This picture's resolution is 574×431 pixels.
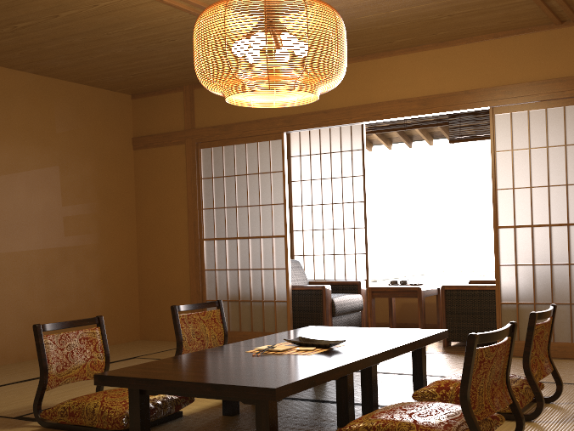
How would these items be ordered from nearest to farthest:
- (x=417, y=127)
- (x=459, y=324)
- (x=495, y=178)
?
(x=495, y=178)
(x=459, y=324)
(x=417, y=127)

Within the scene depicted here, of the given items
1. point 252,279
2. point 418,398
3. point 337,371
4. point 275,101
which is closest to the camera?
point 337,371

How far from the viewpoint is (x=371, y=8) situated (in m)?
5.14

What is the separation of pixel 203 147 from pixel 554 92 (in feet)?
10.9

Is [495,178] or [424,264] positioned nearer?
[495,178]

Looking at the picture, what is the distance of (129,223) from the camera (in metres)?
7.68

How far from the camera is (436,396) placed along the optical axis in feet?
12.8

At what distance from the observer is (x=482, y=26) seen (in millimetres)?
5644

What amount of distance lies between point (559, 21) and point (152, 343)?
4.65 metres

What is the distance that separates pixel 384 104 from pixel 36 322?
3.54 meters

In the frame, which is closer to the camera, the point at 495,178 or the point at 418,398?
the point at 418,398

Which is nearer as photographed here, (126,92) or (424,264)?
(126,92)

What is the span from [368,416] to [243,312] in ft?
22.9

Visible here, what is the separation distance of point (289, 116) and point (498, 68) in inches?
75.1

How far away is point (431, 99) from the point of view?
19.9 feet

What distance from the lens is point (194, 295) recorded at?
7342mm

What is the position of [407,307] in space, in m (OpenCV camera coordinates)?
(1.28, 0.98, 7.97)

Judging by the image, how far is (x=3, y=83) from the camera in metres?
6.51

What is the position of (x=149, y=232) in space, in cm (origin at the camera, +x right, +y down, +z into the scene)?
(-138, 17, 766)

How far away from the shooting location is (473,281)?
700 centimetres

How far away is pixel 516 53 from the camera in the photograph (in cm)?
574

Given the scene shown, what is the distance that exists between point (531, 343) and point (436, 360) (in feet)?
6.68

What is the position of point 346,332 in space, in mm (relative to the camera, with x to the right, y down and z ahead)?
(370, 735, 4686)
